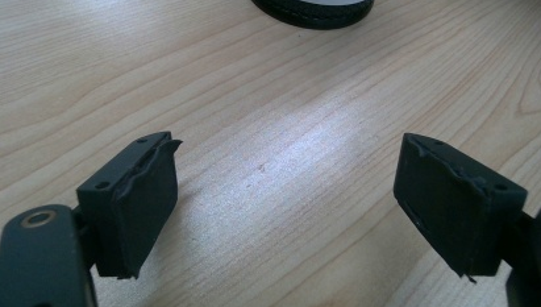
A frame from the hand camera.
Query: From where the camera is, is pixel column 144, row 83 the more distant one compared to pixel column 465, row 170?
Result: yes
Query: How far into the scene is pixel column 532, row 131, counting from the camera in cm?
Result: around 14.7 cm
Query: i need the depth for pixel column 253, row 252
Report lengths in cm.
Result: around 10.5 cm
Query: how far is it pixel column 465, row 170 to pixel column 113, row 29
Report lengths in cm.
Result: around 16.9 cm
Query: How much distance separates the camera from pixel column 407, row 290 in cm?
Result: around 10.4 cm
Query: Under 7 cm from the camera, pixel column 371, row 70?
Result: no
